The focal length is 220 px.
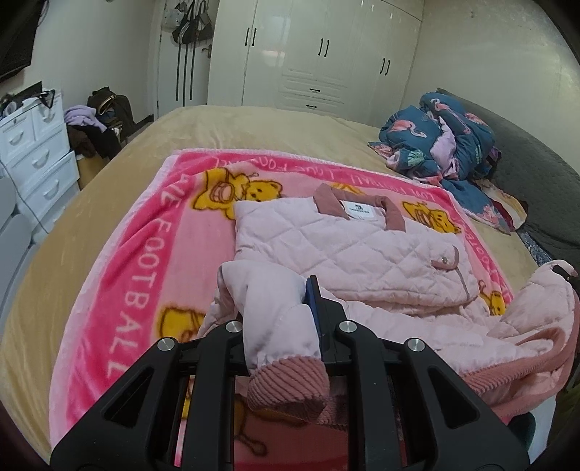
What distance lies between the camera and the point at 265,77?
6.581 feet

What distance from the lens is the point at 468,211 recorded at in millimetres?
743

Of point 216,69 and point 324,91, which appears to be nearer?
point 216,69

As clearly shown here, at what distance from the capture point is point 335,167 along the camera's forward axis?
0.72 m

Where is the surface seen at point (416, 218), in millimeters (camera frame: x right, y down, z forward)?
(380, -36, 595)

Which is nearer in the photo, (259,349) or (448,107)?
(259,349)

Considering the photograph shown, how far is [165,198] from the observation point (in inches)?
16.58

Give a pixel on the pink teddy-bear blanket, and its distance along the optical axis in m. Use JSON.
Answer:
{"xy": [145, 261], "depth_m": 0.322}

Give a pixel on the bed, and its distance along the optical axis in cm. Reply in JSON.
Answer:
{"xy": [254, 127], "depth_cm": 100.8}

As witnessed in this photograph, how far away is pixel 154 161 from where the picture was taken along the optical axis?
602 mm

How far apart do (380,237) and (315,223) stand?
0.12 metres

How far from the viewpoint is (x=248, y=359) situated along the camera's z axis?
68mm

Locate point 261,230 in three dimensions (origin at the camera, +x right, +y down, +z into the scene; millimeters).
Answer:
(-44, 1, 344)

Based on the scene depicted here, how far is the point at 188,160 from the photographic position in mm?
594

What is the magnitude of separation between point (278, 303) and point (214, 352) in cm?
3.3

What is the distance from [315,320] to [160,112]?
349.8 cm

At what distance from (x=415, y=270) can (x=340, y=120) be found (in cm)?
147.4

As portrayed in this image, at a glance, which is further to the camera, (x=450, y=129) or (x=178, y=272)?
(x=450, y=129)

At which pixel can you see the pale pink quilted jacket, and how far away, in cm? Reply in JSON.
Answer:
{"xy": [348, 254], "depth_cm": 32.9}

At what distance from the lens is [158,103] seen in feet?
7.82
